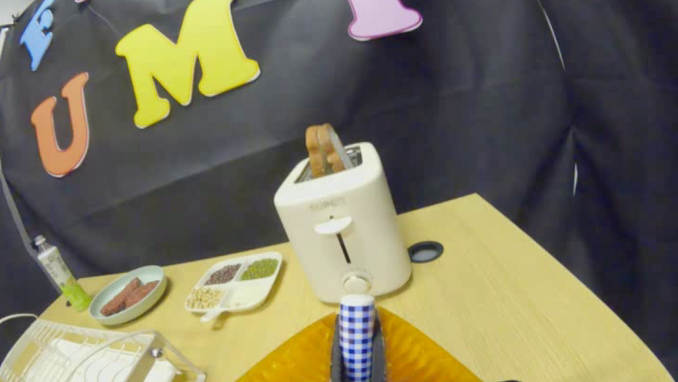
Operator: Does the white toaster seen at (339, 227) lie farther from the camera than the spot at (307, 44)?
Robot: no
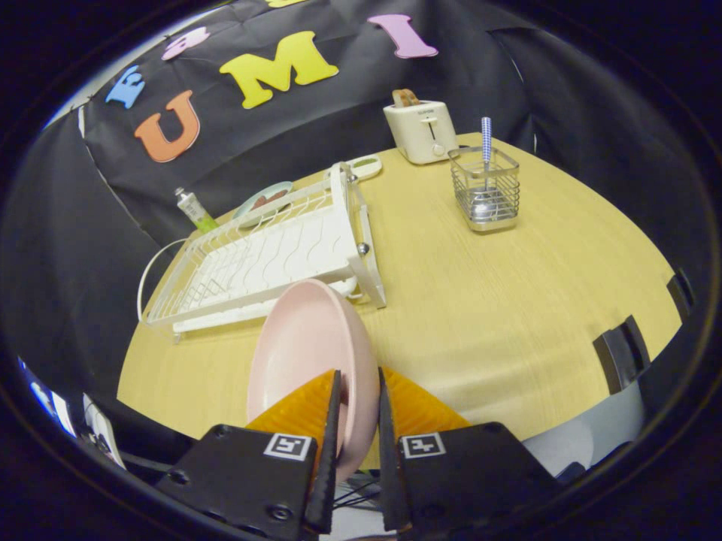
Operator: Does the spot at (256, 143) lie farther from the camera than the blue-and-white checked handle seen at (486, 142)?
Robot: yes
